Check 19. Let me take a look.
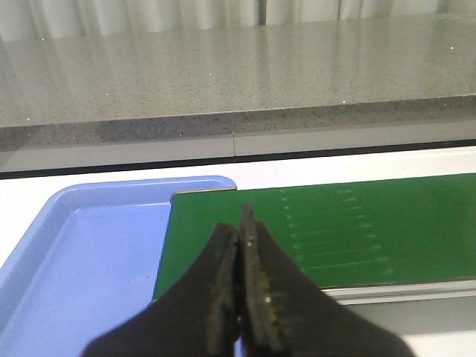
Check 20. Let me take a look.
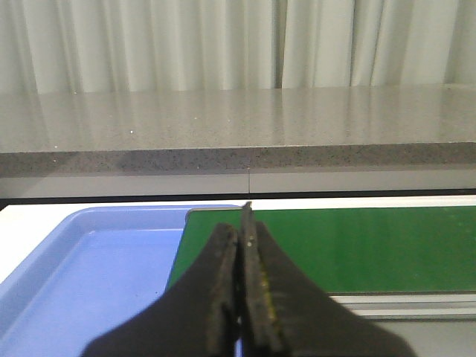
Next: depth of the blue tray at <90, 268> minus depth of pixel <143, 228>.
approximately -7.9 cm
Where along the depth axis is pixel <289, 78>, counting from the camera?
approximately 105.7 cm
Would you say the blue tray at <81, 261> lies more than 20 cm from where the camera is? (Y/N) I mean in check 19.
Y
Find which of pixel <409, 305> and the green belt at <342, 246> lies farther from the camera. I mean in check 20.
the green belt at <342, 246>
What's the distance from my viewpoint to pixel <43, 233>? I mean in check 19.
approximately 46.2 cm
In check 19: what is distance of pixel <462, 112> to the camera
approximately 56.5 cm
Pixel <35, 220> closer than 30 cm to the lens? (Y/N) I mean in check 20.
N
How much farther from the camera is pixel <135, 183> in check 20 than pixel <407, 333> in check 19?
27.1 cm
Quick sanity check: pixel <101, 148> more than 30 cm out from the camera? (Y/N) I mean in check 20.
Y
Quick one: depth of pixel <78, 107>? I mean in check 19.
approximately 61.3 cm
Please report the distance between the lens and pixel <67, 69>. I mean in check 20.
approximately 108.9 cm
